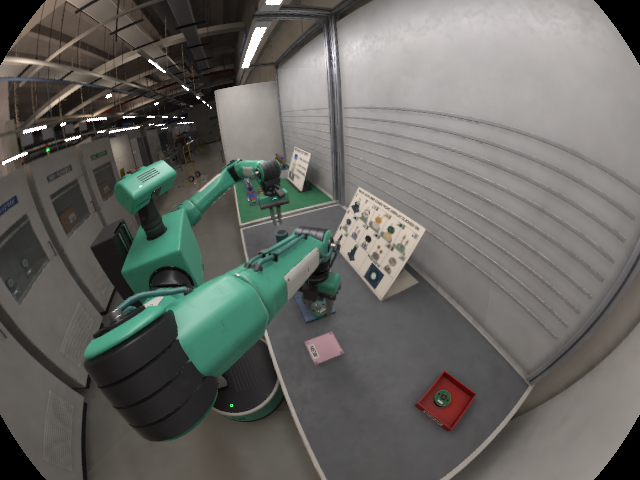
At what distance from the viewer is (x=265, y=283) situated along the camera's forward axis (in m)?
0.229

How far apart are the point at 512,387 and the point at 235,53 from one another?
11.217m

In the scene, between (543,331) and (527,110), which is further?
(543,331)

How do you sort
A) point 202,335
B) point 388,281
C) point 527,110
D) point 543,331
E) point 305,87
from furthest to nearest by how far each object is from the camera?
point 305,87
point 388,281
point 543,331
point 527,110
point 202,335

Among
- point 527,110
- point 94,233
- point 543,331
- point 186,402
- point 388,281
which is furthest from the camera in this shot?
point 94,233

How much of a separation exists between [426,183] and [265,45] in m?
3.052

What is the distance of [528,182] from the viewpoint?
35.7 cm

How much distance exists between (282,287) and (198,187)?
587.3 centimetres

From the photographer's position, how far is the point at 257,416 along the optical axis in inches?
36.79

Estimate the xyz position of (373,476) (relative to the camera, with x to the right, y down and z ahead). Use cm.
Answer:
(12.5, 55.1, 28.5)

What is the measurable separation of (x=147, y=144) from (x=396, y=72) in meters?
8.106

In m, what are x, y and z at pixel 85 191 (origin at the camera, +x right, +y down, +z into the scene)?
(-2.867, -0.593, 1.526)

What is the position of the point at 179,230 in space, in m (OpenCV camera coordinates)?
(-0.422, -0.029, 0.566)

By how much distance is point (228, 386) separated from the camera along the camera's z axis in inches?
38.59

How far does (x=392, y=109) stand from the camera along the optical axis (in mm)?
735

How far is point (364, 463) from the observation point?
0.319 meters

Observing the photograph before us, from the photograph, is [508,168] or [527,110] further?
[508,168]

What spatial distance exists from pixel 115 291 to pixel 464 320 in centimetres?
347.8

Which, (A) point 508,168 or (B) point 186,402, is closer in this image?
(B) point 186,402

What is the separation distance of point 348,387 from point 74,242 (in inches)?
110.95

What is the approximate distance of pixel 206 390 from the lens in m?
0.124

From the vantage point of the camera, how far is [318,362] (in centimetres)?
57.3

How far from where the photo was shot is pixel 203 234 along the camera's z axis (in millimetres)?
2960
